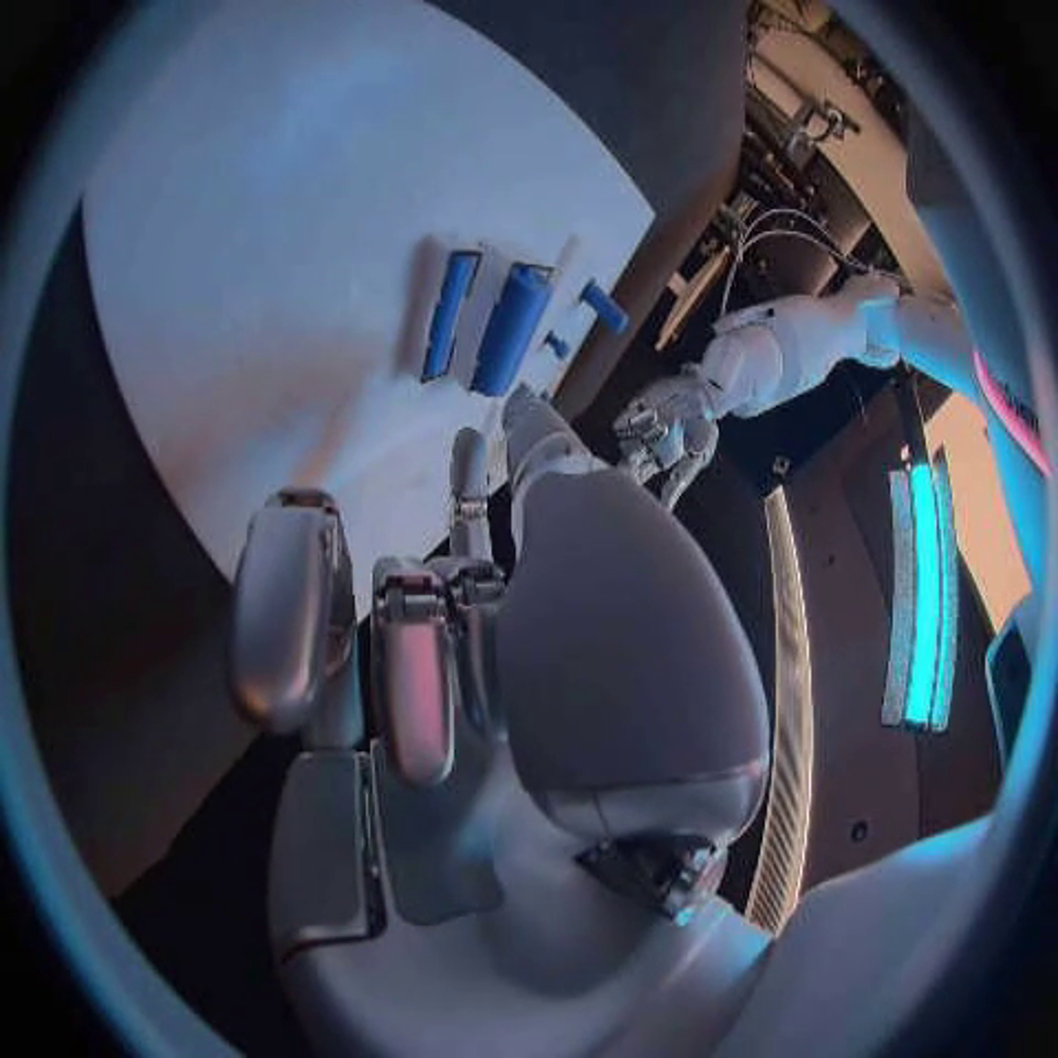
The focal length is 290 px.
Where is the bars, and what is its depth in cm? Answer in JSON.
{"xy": [512, 329], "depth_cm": 14.1}
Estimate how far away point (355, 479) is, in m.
0.16
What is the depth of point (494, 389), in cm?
16.8
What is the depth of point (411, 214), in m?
0.08
